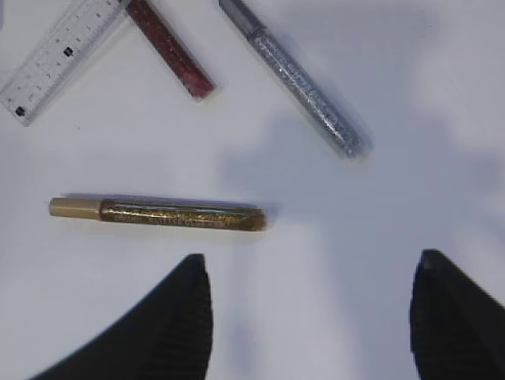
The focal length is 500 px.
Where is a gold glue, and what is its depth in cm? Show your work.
Pixel: (157, 212)
Edges: (49, 204), (267, 218)
Size in the image = √((267 - 49)² + (218 - 204)²) = 218 px
True size ≈ 13.1 cm
Distance from the camera = focal length × true size / size in the image = 500 × 13.1 / 218 = 30.0 cm
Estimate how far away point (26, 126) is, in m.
0.321
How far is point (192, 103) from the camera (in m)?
0.314
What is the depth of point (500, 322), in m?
0.085
